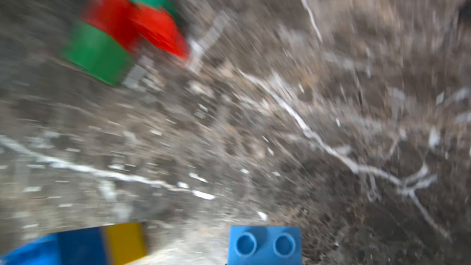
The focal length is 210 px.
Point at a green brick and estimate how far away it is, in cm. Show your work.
Location: (92, 51)
Edge pixels: (87, 71), (109, 35)
Apparent size = sqrt((109 - 87)**2 + (71 - 35)**2) = 42 px
True size ~ 3.9 cm
Depth = focal length * true size / apparent size = 210 * 3.9 / 42 = 19.5 cm
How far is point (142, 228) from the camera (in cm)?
19.7
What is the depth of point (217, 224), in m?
0.189
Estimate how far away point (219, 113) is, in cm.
20.7
